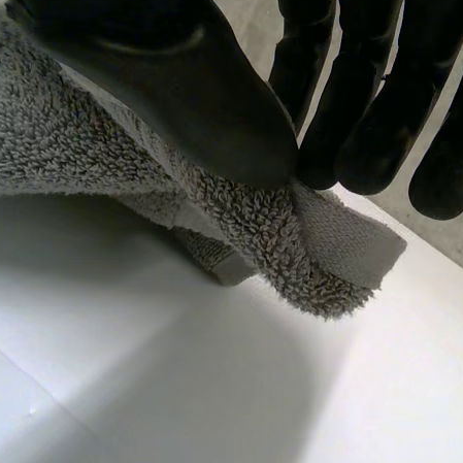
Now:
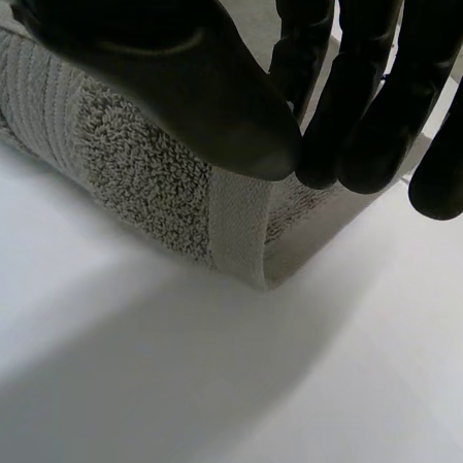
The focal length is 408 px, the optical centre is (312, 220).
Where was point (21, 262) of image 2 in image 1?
out of view
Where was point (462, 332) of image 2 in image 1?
out of view
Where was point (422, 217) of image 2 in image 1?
[314, 337]
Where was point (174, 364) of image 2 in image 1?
out of view
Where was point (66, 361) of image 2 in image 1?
out of view
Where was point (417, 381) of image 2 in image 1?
out of view
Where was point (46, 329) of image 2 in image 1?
out of view
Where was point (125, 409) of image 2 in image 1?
out of view
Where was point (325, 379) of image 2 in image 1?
out of view
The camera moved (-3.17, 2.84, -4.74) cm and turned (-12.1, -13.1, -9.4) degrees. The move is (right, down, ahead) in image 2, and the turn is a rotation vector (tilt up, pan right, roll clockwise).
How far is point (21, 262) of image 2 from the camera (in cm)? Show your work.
Match in image 1: out of view, so can't triangulate
Depth ≈ 15.7 cm
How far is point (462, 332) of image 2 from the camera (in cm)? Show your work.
Match in image 1: out of view, so can't triangulate
Depth ≈ 27.0 cm
